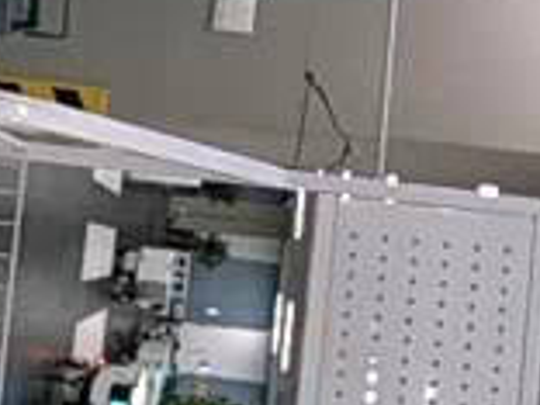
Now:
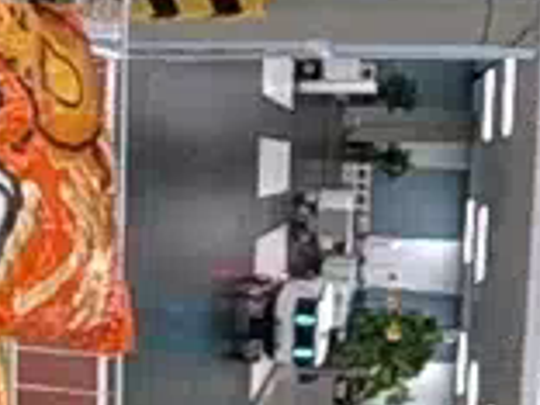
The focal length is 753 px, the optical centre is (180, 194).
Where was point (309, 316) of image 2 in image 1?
[123, 402]
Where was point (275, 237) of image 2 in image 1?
[94, 321]
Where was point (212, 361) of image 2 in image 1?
out of view
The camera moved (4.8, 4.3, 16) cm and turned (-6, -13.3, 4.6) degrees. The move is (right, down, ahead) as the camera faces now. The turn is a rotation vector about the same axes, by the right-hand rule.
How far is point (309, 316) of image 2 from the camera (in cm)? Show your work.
Same point in image 1: (123, 402)
Lens distortion: small
With the camera's turn undone = (123, 402) rotated by (6, 13.3, -4.6) degrees = (312, 318)
Parallax in x = 312 - 309 = 3 px, too small to triangulate
Depth ≈ 586.7 cm
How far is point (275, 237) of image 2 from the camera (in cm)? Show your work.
Same point in image 1: (94, 321)
Lens distortion: small
With the camera's turn undone = (94, 321) rotated by (6, 13.3, -4.6) degrees = (277, 240)
Parallax in y = 240 - 237 = 3 px, too small to triangulate
Depth ≈ 787.5 cm
